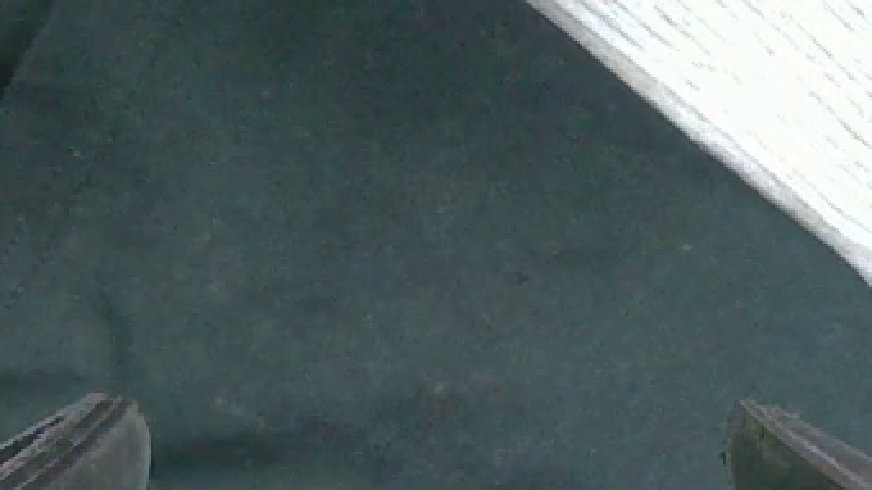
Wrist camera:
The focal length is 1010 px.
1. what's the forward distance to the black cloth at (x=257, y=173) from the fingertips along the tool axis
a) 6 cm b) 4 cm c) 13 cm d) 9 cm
a)
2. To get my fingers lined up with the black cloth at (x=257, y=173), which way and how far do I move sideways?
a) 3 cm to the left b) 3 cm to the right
a)
